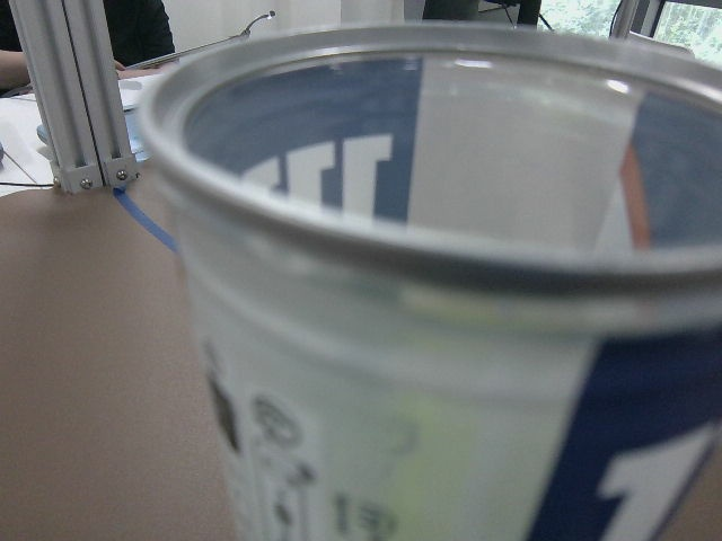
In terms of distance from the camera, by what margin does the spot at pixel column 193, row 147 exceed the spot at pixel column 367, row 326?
1.7 inches
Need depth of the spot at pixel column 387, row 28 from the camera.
7.2 inches
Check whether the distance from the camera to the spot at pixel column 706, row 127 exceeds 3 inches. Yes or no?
yes
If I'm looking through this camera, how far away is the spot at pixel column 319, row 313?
3.3 inches
